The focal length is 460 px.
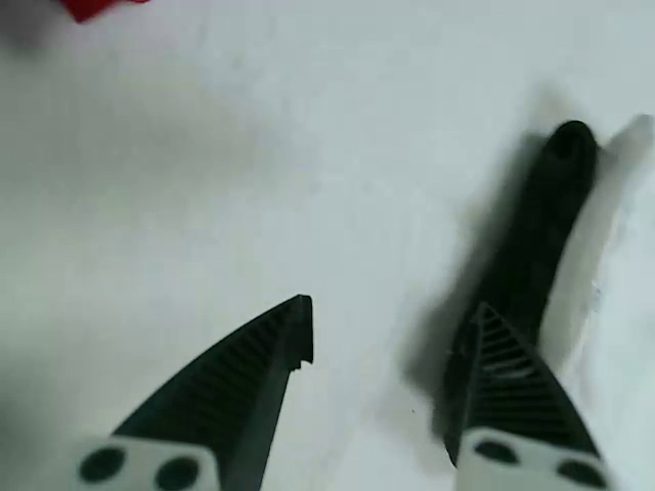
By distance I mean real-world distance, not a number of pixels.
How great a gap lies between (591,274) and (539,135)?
3.80 inches

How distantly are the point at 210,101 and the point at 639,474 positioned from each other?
1.009ft

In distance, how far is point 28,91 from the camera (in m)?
0.175

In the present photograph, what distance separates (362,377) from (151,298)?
3.93 inches

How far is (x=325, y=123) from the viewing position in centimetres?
21.5

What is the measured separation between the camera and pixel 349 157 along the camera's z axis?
0.218 metres

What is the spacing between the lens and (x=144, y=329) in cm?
18.5

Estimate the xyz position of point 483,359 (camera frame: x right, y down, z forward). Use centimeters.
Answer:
(3.2, 2.5, 10.2)

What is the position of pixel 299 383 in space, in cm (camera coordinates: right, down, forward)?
(-1.7, 6.1, 20.5)

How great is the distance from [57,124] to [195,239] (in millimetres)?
67

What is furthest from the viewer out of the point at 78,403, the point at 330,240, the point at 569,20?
the point at 569,20

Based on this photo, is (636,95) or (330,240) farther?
(636,95)

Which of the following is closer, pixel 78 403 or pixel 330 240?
pixel 78 403

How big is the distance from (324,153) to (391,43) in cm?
6.8

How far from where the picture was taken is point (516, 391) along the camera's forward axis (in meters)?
0.092

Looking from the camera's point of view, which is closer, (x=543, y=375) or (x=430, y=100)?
(x=543, y=375)

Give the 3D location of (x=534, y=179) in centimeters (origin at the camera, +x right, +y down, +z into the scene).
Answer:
(10.0, -3.4, 23.5)

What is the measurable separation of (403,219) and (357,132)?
4.7cm

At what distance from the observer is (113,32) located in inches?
7.34

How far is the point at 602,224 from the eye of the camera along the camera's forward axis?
201mm

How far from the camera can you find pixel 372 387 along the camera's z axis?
0.711 feet

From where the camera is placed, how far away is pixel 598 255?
0.196 meters

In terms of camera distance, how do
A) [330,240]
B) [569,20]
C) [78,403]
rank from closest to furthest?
[78,403]
[330,240]
[569,20]
